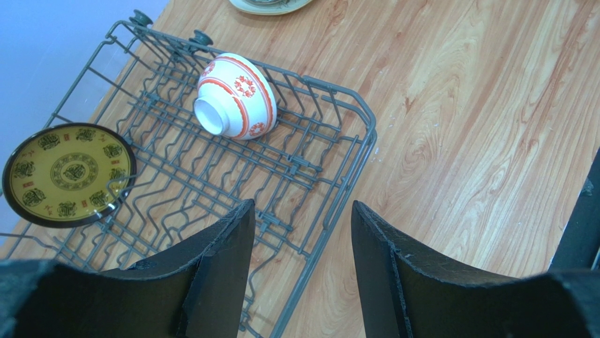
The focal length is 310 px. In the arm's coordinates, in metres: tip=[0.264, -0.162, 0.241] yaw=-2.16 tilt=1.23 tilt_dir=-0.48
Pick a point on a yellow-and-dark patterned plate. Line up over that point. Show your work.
Yellow-and-dark patterned plate: at (65, 168)
Going straight down, the gripper lands at: (362, 250)
Error right in the image ≈ -0.377 m
Error up in the image ≈ 0.104 m
Image right, in the arm's axes = (cos(yaw), sin(yaw)) = (cos(-2.16), sin(-2.16)) = (-0.556, -0.831)
Image up, in the arm's axes = (-sin(yaw), cos(yaw)) = (0.831, -0.556)
Move = error right · image right + error up · image up = -0.377 · (-0.556, -0.831) + 0.104 · (0.831, -0.556) = (0.296, 0.255) m
New position = tip + move = (0.264, -0.162) + (0.296, 0.255) = (0.560, 0.093) m
Length of the move = √(0.296² + 0.255²) = 0.391 m
Lined up to begin with (within 0.02 m)? 0.391 ≥ 0.02, so no
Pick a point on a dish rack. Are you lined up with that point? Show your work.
Dish rack: at (292, 169)
Going straight down, the gripper lands at: (362, 250)
Error right in the image ≈ -0.083 m
Error up in the image ≈ 0.103 m
Image right, in the arm's axes = (cos(yaw), sin(yaw)) = (cos(-2.16), sin(-2.16)) = (-0.556, -0.831)
Image up, in the arm's axes = (-sin(yaw), cos(yaw)) = (0.831, -0.556)
Move = error right · image right + error up · image up = -0.083 · (-0.556, -0.831) + 0.103 · (0.831, -0.556) = (0.132, 0.012) m
New position = tip + move = (0.264, -0.162) + (0.132, 0.012) = (0.396, -0.150) m
Length of the move = √(0.132² + 0.012²) = 0.133 m
Lined up (within 0.02 m)? 0.133 ≥ 0.02, so no
